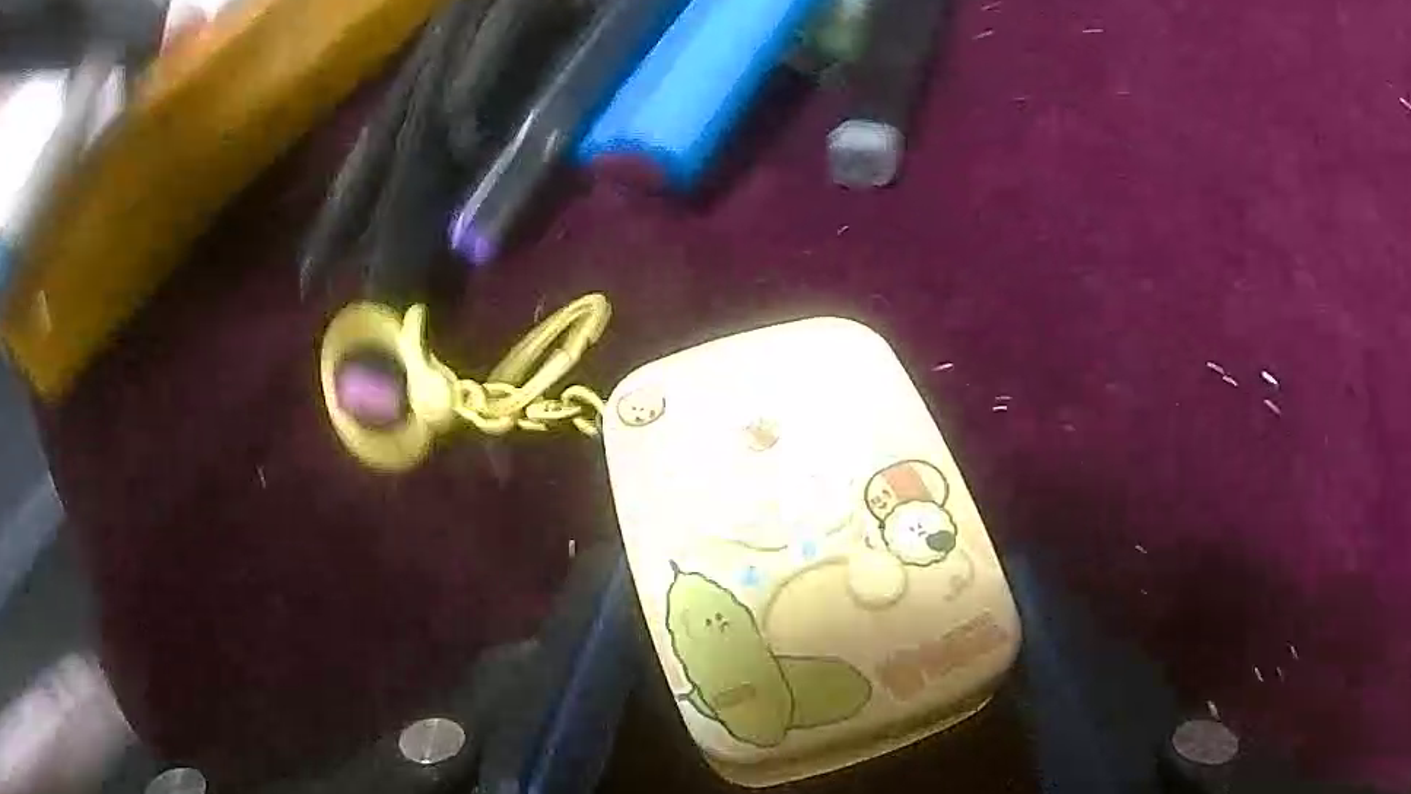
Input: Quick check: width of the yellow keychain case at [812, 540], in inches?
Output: 1.7 inches
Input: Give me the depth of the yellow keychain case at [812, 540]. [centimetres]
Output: 10.5 centimetres
